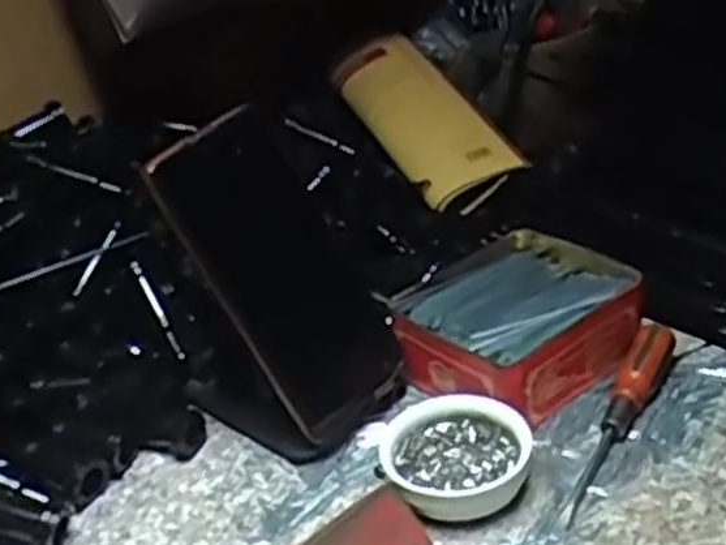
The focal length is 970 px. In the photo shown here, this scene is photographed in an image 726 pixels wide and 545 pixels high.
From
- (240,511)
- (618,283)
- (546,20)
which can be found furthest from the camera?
(546,20)

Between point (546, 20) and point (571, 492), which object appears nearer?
point (571, 492)

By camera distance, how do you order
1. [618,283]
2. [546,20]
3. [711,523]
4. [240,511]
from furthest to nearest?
[546,20] → [618,283] → [240,511] → [711,523]

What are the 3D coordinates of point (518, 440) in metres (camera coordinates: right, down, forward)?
(0.077, 0.083, 0.478)

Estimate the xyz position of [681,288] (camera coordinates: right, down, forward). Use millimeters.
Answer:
(197, 10, 588)

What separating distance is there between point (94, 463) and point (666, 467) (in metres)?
0.292

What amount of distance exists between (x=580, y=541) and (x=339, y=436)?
141 mm

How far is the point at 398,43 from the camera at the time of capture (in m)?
0.833

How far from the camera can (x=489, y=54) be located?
81.6 cm

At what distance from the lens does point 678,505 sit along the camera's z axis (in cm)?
45.3

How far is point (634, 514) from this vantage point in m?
0.451

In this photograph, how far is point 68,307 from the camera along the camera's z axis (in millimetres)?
562

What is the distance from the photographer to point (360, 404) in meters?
0.529

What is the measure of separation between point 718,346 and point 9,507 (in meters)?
0.393

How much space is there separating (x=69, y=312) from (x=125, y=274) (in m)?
0.042

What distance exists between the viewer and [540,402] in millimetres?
508

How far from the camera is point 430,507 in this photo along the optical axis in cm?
45.4

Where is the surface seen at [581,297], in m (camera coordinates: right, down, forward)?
(0.126, 0.015, 0.552)

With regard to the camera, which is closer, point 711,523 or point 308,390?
point 711,523

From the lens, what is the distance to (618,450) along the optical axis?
49.5cm

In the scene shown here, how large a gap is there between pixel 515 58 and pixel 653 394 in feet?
1.283

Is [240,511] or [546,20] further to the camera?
[546,20]

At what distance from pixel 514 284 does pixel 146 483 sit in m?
0.238
